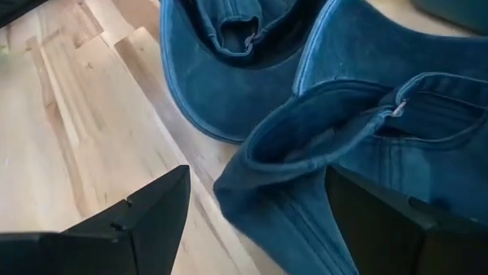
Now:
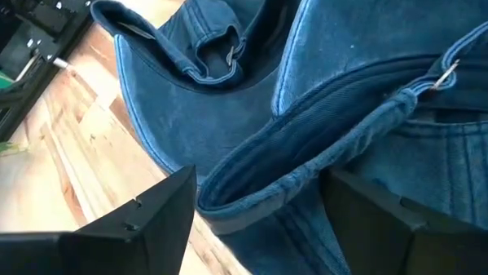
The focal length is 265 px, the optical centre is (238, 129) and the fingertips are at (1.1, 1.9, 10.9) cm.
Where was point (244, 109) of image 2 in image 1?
[246, 84]
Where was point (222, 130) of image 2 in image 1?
[225, 93]
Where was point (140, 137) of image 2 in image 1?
[165, 72]
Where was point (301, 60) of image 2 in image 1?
[314, 61]
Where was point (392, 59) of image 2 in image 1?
[361, 81]
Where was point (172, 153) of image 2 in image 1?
[185, 93]
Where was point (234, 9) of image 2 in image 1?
[261, 4]
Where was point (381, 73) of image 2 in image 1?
[354, 89]
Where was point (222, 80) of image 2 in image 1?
[237, 55]
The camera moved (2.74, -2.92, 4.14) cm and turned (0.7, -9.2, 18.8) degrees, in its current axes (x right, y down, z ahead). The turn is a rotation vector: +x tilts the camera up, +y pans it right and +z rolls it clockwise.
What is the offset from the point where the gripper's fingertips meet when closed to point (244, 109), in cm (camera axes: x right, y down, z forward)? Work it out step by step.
Same point in image 1: (246, 84)
Lens distortion: small
With the camera's turn undone = (246, 84) rotated by (-0.7, 9.2, -18.8) degrees = (274, 80)
Shift in x = 274 - 244 = 30 px
Pixels from centre = 274 - 238 = 36 px
Depth = (focal length * move right - pixels from centre * move ahead) / shift = (265 * 2.74 - 36 * 4.14) / 30 = (726.1 - 149.04) / 30 = 577.06 / 30 = 19.2 cm
Right of the camera = (x - centre x) * depth / focal length = (244 - 238) * 19.2 / 265 = 0.4 cm
Down from the camera = (y - centre y) * depth / focal length = (109 - 129) * 19.2 / 265 = -1.4 cm
Offset = (right, down, depth) - fingertips = (0.4, -1.4, 19.2) - (1.1, 1.9, 10.9) = (-0.7, -3.3, 8.3) cm
Would closing now pinch that exact spot? no
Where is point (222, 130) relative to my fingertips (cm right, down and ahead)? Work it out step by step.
Same point in image 1: (225, 93)
Lens distortion: small
With the camera's turn undone = (225, 93) rotated by (-0.7, 9.2, -18.8) degrees = (256, 95)
Shift in y = 95 - 130 = -35 px
Pixels from centre = 95 - 129 = -34 px
Depth = (focal length * move down - pixels from centre * move ahead) / shift = (265 * (-2.92) - (-34) * 4.14) / (-35) = (-773.8 - (-140.76)) / (-35) = -633.04 / (-35) = 18.1 cm
Right of the camera = (x - centre x) * depth / focal length = (222 - 238) * 18.1 / 265 = -1.1 cm
Down from the camera = (y - centre y) * depth / focal length = (130 - 129) * 18.1 / 265 = 0.1 cm
Offset = (right, down, depth) - fingertips = (-1.1, 0.1, 18.1) - (1.1, 1.9, 10.9) = (-2.2, -1.8, 7.2) cm
Would closing now pinch that exact spot? no
